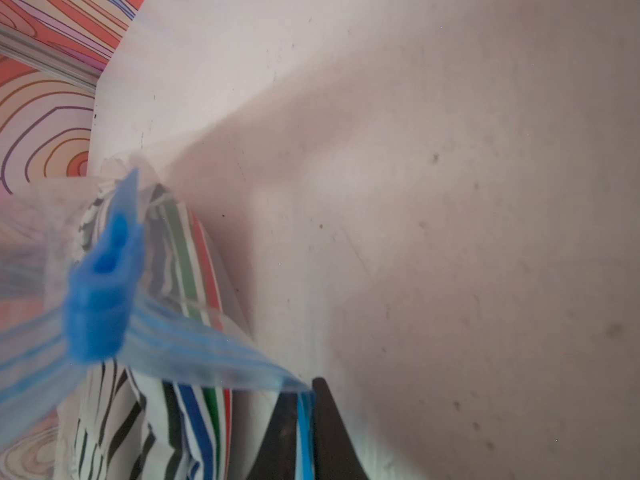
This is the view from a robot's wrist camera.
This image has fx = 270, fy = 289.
> Any idea how far point <278, 97> is from point <519, 110>? Give it in mm. Just the number.
114
> At what distance from the camera does point <78, 99> appear? Give it in mm. Just the number.
531
> Which of the two, point <519, 110> or point <379, 209>, is further from the camera?
point <379, 209>
> From where this photo was taken, how far away is point <8, 162>? Give it in mm. Just the number.
452
> Compute the depth difference, point <336, 79> minus point <469, 362>. Give it in mm. Just the number.
40
